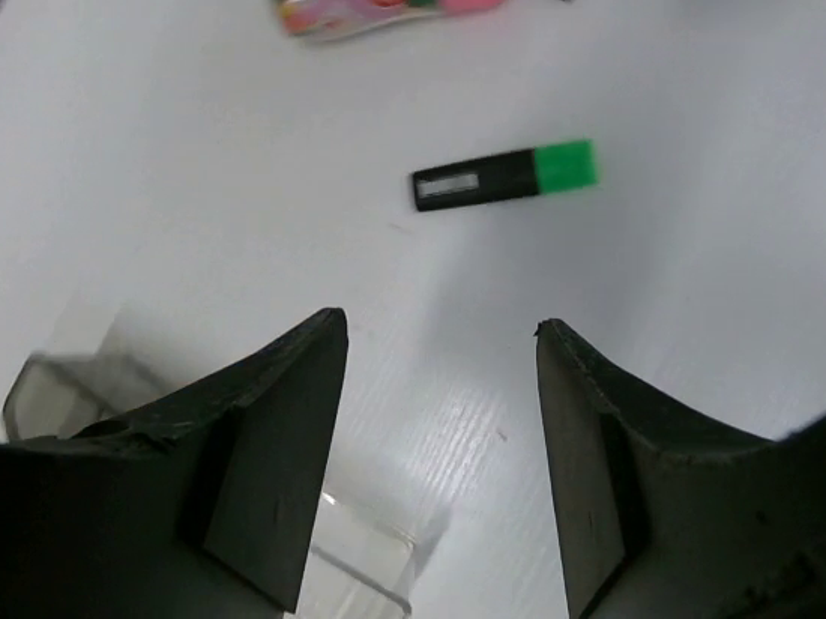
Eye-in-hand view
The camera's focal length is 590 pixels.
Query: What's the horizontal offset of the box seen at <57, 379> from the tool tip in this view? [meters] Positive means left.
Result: 0.221
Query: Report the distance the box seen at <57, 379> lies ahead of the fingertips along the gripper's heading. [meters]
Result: 0.073
